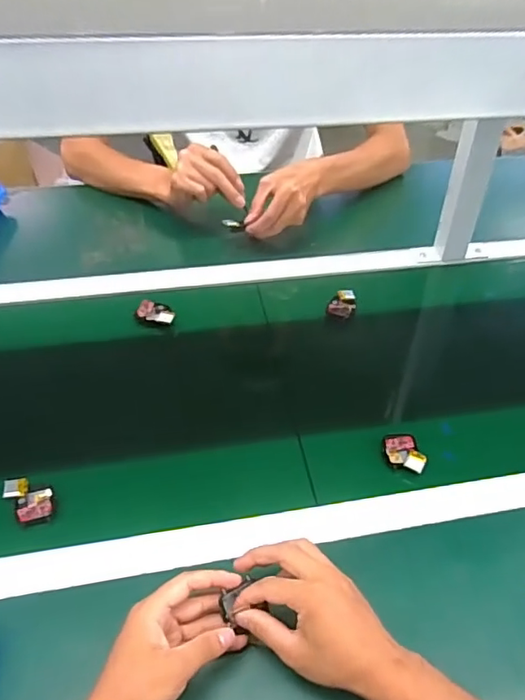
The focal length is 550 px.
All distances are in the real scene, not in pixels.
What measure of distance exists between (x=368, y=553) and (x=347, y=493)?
6.8 centimetres

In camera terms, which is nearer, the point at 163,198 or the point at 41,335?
the point at 41,335

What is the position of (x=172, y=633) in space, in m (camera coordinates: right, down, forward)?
(-0.071, 0.229, 0.411)

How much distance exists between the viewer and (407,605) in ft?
1.572

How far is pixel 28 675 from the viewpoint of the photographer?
43.6cm

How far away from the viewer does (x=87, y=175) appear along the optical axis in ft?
3.200

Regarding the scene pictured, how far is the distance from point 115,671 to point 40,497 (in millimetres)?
228

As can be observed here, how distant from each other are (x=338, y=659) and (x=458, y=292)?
649 millimetres

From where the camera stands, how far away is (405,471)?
56.7cm

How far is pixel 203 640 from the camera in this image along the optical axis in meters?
0.386

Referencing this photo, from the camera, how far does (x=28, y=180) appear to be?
218.8 cm

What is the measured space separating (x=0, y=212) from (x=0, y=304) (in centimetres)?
23.8

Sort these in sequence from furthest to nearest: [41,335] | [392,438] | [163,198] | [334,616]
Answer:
[163,198] > [41,335] > [392,438] > [334,616]

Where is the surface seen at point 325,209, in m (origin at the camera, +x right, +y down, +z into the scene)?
(0.122, -0.243, 1.080)

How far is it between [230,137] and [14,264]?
17.91 inches

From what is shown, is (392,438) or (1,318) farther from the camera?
(1,318)

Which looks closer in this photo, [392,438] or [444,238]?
[392,438]

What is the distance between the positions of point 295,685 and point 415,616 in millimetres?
138

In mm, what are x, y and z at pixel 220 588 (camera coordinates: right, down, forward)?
(-33, 193, 415)

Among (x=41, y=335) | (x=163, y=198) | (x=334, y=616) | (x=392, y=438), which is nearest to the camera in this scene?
(x=334, y=616)

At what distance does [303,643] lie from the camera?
375 mm

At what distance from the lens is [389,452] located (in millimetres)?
582

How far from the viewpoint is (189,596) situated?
1.341 ft
